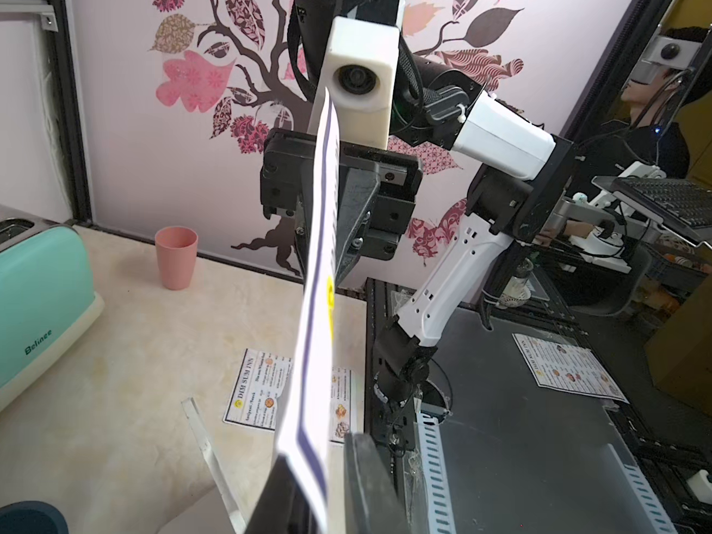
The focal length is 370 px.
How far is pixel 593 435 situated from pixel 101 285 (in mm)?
971

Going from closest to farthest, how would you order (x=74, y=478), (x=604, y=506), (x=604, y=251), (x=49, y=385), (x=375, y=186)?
(x=375, y=186) → (x=74, y=478) → (x=49, y=385) → (x=604, y=506) → (x=604, y=251)

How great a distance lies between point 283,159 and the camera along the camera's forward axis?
0.210 meters

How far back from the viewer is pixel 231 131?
0.748 m

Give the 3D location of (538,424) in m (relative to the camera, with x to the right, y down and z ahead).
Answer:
(0.332, 0.271, 0.716)

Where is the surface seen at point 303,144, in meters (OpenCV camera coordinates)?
(-0.032, -0.069, 0.214)

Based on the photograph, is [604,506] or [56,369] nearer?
[56,369]

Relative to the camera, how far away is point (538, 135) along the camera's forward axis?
0.431m

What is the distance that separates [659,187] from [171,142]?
945 mm

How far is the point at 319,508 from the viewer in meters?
0.070

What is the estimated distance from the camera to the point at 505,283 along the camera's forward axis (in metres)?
0.897

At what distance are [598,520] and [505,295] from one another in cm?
44.9

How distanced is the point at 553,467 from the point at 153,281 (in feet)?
2.627

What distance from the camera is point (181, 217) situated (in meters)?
0.859

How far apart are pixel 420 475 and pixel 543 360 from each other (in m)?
0.452

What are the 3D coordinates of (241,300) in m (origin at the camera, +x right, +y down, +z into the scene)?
(-0.244, 0.066, 0.751)

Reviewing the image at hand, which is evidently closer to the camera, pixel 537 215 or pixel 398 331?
pixel 537 215

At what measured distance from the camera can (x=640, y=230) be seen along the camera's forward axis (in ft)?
2.587

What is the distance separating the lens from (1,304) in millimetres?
418

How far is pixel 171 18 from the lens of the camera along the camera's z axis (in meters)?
0.640

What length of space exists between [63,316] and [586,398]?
3.215ft

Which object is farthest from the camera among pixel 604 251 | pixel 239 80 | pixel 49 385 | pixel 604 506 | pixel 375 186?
pixel 604 251
